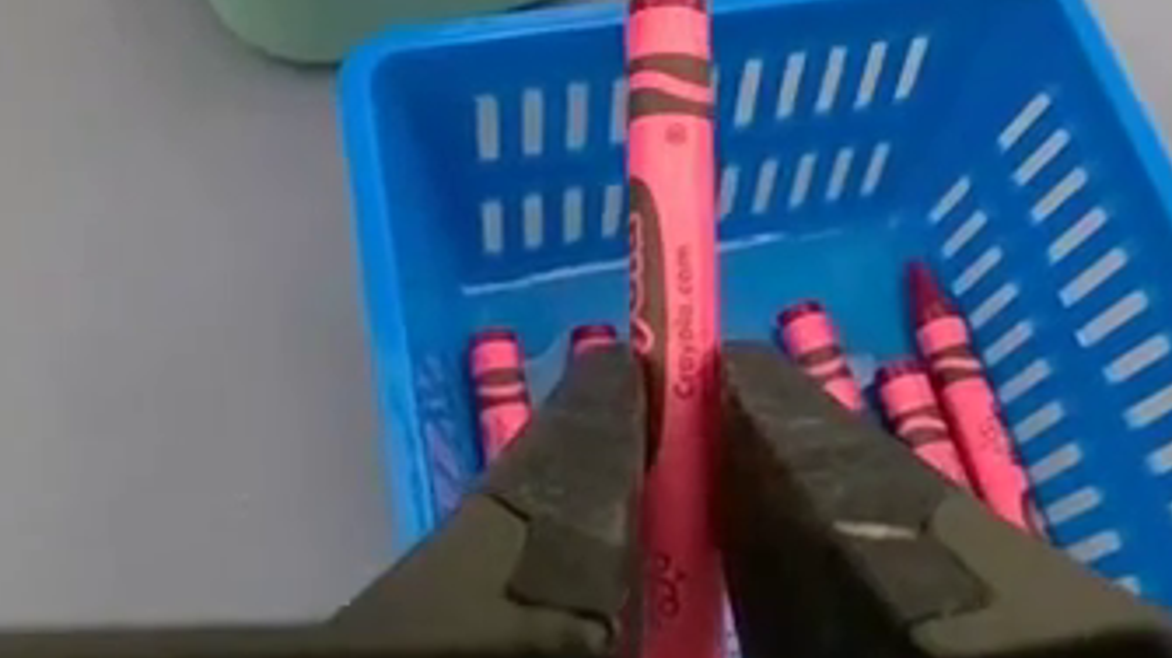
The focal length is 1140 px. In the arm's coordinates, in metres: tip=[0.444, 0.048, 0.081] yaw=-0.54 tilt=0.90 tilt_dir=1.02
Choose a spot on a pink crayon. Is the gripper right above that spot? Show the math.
Pink crayon: at (666, 211)
Spot straight below the gripper: (623, 610)
Offset right in the picture ≈ -0.002 m
Offset up in the picture ≈ 0.014 m
Picture right, in the arm's axes = (cos(yaw), sin(yaw)) = (cos(-0.54), sin(-0.54)) = (0.858, -0.514)
Picture up, in the arm's axes = (-sin(yaw), cos(yaw)) = (0.514, 0.858)
Move = offset right · picture right + offset up · picture up = -0.002 · (0.858, -0.514) + 0.014 · (0.514, 0.858) = (0.005, 0.013) m
Target = tip + move = (0.444, 0.048) + (0.005, 0.013) = (0.449, 0.061) m
Length of the move = √(0.005² + 0.013²) = 0.014 m
Lined up (within 0.02 m)? 0.014 < 0.02, so yes
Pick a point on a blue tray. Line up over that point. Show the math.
Blue tray: at (1135, 355)
Spot straight below the gripper: (623, 610)
Offset right in the picture ≈ 0.073 m
Offset up in the picture ≈ 0.028 m
Picture right, in the arm's axes = (cos(yaw), sin(yaw)) = (cos(-0.54), sin(-0.54)) = (0.858, -0.514)
Picture up, in the arm's axes = (-sin(yaw), cos(yaw)) = (0.514, 0.858)
Move = offset right · picture right + offset up · picture up = 0.073 · (0.858, -0.514) + 0.028 · (0.514, 0.858) = (0.077, -0.013) m
Target = tip + move = (0.444, 0.048) + (0.077, -0.013) = (0.521, 0.035) m
Length of the move = √(0.077² + (-0.013)²) = 0.078 m
Lined up already (within 0.02 m)? 0.078 ≥ 0.02, so no
